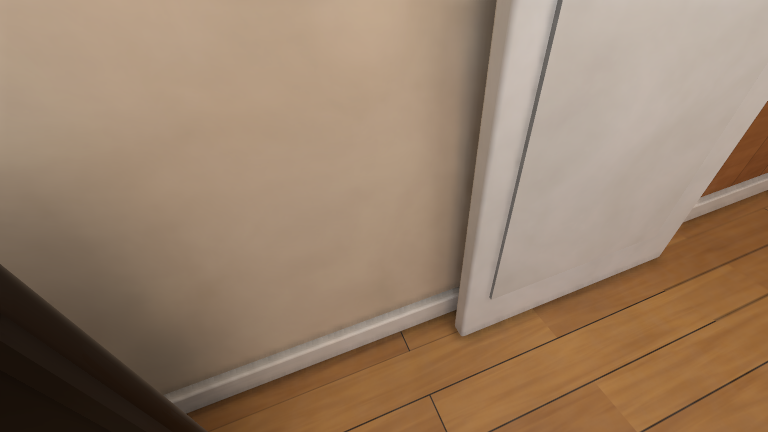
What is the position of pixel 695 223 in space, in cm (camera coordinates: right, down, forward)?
(129.0, 3.1, 137.4)

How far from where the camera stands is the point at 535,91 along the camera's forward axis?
57.4 centimetres

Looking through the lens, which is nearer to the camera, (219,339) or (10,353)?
(10,353)

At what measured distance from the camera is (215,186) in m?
0.60

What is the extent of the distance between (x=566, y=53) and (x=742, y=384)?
41.84 inches

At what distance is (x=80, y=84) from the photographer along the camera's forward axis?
451 millimetres

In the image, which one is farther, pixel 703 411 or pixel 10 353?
pixel 703 411

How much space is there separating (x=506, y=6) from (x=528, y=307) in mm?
920

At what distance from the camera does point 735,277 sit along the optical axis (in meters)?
1.17

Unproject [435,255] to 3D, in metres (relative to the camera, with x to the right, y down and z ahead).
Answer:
(0.149, 0.114, 0.961)

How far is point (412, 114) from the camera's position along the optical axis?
0.66 metres

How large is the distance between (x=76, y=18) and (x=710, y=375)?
1558mm

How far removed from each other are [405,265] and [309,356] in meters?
0.40

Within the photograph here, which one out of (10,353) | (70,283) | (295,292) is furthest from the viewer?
(295,292)

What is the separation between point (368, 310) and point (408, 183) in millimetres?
449

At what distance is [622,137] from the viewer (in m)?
0.72

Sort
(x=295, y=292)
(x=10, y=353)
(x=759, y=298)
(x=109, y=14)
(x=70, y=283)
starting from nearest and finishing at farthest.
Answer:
1. (x=10, y=353)
2. (x=109, y=14)
3. (x=70, y=283)
4. (x=295, y=292)
5. (x=759, y=298)

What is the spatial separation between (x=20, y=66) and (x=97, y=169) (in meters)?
0.15

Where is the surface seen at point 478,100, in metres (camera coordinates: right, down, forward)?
(0.198, -0.241, 0.694)

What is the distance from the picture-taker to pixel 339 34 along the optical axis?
0.53 m

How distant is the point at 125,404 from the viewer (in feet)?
1.35

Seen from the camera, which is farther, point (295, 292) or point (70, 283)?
point (295, 292)

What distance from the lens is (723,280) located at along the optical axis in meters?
1.16
